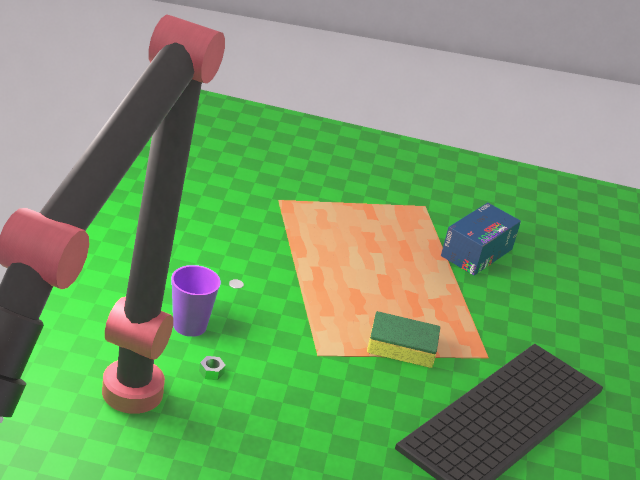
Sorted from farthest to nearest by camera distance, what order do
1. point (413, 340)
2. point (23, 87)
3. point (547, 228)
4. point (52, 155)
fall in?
point (23, 87) → point (52, 155) → point (547, 228) → point (413, 340)

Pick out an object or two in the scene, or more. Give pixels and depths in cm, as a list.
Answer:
- sponge [404,339]: 190.4 cm
- cup [193,298]: 182.9 cm

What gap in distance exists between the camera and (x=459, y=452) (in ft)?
5.733

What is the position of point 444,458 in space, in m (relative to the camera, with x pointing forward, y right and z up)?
(1.737, 0.173, -0.304)

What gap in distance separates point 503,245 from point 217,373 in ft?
2.044

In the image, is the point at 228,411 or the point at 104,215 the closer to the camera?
the point at 228,411

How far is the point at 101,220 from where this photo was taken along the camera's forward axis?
2091 millimetres

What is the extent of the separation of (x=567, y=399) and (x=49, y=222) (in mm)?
923

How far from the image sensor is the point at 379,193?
7.559 ft

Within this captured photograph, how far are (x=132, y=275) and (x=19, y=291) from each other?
0.374 m

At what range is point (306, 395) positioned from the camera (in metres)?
1.818

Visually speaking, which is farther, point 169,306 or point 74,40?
point 74,40

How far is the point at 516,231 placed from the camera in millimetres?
2191

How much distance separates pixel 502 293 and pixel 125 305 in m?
0.721

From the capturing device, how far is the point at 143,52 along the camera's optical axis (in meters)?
4.529

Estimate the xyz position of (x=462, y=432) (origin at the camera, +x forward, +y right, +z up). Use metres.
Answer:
(1.782, 0.204, -0.275)

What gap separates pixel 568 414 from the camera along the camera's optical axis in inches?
73.18

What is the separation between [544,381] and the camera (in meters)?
1.912
